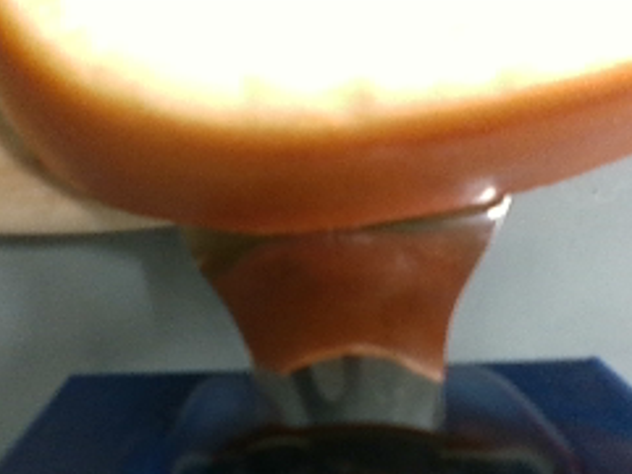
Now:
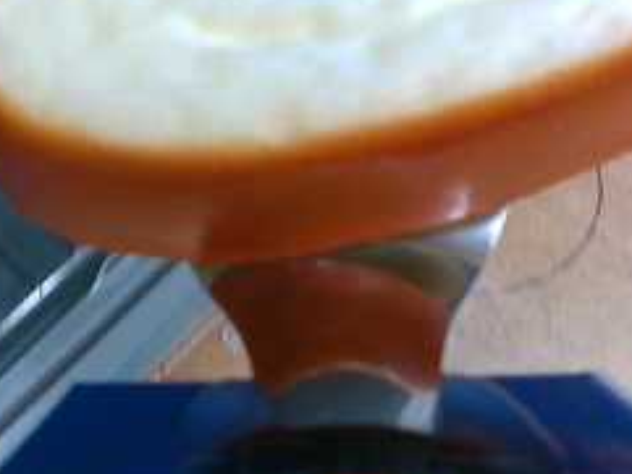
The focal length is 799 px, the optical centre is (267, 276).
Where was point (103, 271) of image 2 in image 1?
out of view
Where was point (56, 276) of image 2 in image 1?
out of view
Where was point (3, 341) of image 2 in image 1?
out of view
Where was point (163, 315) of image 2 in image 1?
out of view
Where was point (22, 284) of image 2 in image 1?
out of view
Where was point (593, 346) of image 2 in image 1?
out of view
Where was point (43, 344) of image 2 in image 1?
out of view
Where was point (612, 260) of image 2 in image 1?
out of view
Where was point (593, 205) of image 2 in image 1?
out of view
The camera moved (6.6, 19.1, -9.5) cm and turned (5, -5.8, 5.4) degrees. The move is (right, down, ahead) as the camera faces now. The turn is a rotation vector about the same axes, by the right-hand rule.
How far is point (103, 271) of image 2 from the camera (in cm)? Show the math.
Match in image 1: out of view, so can't triangulate
Depth by eye ≈ 31.2 cm
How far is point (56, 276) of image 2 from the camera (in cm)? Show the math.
Match in image 1: out of view, so can't triangulate
Depth by eye ≈ 27.1 cm
